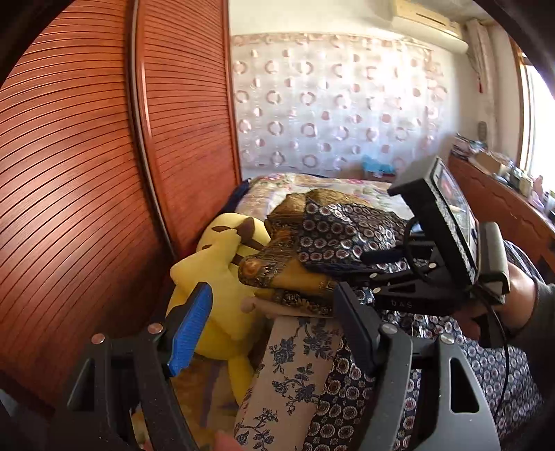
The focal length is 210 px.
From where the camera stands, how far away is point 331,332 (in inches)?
8.42

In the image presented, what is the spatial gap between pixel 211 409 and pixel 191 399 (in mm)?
46

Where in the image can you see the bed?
(311, 184)

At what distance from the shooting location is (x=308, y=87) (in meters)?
1.512

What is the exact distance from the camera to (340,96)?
1.502m

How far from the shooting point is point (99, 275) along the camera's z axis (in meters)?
0.367

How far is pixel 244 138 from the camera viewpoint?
1896 mm

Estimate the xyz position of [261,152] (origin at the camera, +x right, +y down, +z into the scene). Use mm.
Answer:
(-103, -776, 1944)

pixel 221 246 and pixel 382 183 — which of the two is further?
pixel 382 183

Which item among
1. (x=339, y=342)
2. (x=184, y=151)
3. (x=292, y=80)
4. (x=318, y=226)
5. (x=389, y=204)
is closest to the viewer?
(x=339, y=342)

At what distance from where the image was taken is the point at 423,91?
4.013 ft

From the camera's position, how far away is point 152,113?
465mm

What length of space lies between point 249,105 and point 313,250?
6.199 ft

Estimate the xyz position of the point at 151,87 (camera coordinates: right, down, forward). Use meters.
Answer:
(-0.341, -0.412, 0.428)

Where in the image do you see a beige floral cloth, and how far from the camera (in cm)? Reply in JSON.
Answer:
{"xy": [288, 375], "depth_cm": 17.6}

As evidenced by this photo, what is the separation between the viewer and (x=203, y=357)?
1.213 feet

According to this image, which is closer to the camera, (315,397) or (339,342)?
(315,397)

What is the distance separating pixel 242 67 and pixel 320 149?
1.073 meters

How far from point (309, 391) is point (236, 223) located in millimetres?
395
